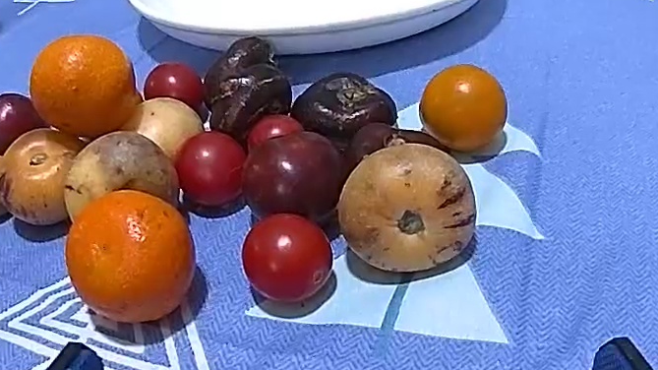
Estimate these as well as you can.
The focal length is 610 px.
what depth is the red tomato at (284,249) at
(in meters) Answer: 0.198
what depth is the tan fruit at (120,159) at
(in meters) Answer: 0.216
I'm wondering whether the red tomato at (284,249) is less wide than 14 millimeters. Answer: no
